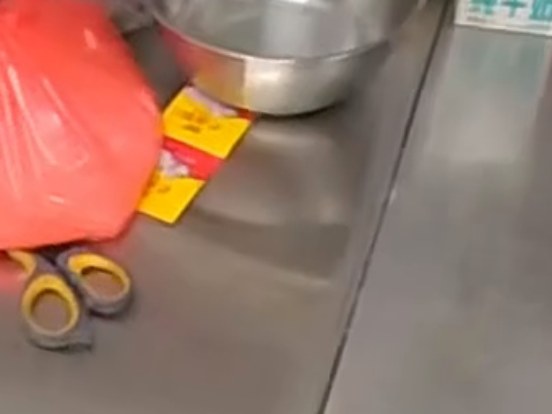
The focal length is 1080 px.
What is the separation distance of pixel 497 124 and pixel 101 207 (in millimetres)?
338

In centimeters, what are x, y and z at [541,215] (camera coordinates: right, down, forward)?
(19.8, 0.6, 80.0)

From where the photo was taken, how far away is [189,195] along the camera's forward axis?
0.796 metres

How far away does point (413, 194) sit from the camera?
2.672ft

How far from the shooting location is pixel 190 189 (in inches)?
31.45

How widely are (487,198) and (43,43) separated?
1.138ft

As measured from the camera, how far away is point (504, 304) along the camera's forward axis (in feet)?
2.439

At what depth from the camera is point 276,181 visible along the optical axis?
90.8 centimetres

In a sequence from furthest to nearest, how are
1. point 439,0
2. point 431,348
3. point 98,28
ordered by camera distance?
1. point 439,0
2. point 98,28
3. point 431,348

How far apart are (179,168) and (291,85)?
0.104 metres

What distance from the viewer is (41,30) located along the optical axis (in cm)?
74.7

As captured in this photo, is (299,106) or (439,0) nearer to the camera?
(299,106)

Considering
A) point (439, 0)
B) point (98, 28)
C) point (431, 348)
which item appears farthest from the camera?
point (439, 0)

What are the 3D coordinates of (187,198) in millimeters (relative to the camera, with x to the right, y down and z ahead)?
(-64, -6, 795)

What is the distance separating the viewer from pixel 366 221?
942mm

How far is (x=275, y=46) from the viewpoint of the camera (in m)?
0.866

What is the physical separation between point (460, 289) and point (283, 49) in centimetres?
24.7

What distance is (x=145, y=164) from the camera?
793 millimetres

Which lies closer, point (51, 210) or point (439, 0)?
point (51, 210)

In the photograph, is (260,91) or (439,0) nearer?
(260,91)

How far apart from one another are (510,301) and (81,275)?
11.60 inches

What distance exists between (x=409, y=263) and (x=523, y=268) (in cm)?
8.4

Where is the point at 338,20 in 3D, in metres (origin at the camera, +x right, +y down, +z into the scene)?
(0.051, -0.151, 0.879)
